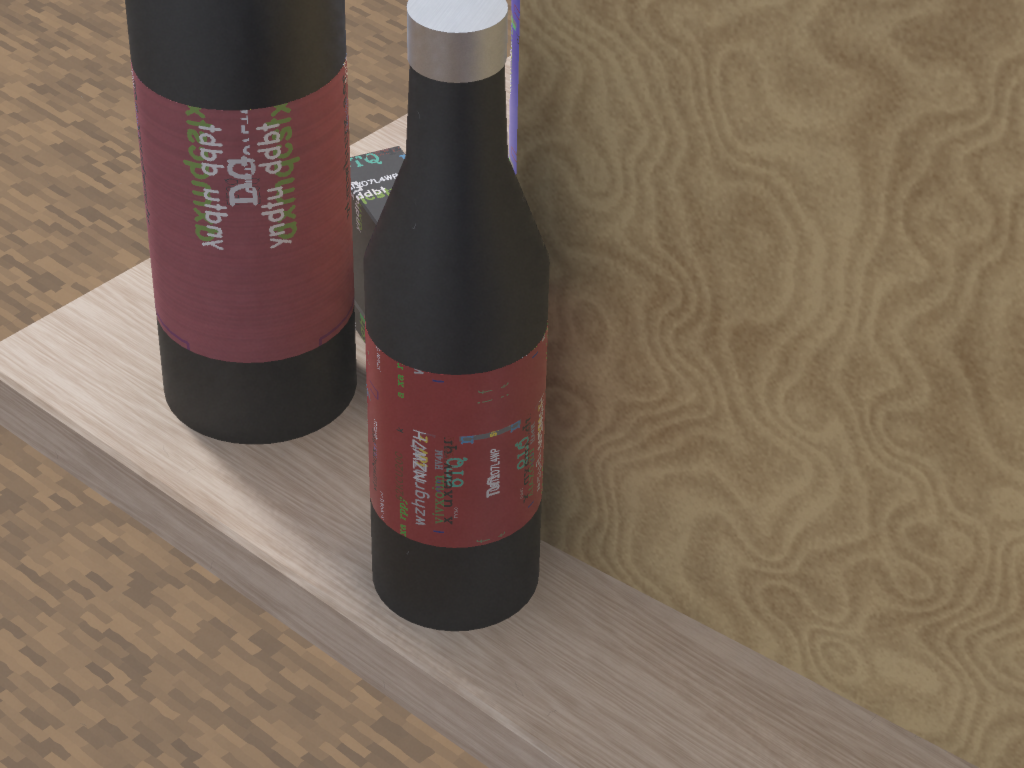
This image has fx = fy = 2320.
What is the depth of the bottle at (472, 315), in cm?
73.9
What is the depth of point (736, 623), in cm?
80.3
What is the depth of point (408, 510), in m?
0.779
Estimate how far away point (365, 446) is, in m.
0.886
